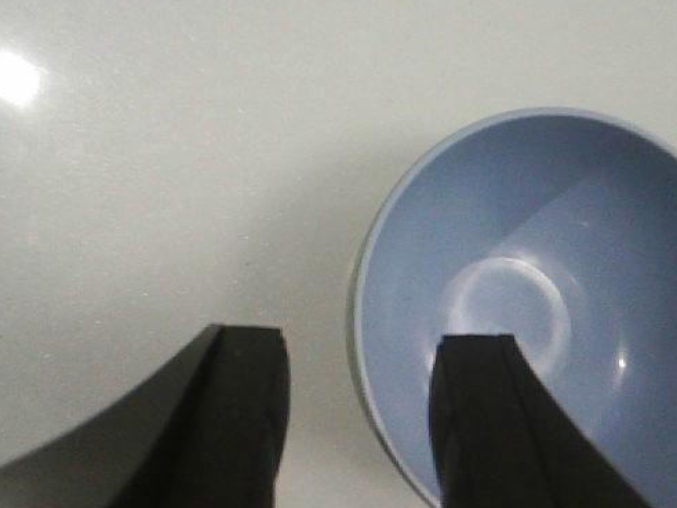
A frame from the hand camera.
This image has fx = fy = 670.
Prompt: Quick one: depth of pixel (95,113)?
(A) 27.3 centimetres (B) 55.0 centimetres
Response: A

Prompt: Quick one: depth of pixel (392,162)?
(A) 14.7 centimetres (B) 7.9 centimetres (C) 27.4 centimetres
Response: C

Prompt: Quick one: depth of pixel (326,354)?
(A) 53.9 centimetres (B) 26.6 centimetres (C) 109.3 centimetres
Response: B

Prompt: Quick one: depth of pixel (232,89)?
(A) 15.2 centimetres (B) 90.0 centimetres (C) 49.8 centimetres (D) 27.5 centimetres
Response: D

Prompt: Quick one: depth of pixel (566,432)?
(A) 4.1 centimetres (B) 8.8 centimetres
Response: B

